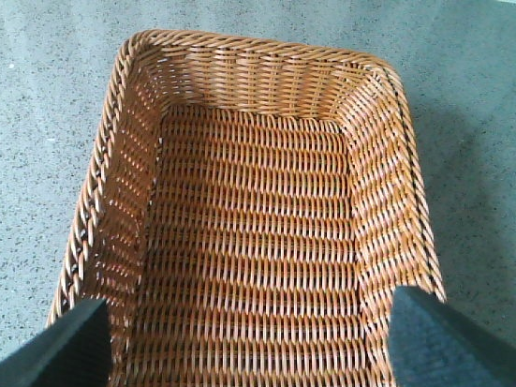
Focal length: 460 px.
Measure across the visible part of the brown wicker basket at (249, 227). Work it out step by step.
Physical size ≈ 24.0 cm
Edges: (69, 238), (431, 241)
Apparent size = √((431 − 69)² + (241 − 238)²) = 362 px
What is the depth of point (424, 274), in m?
0.310
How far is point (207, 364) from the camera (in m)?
0.312
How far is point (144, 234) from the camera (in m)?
0.355
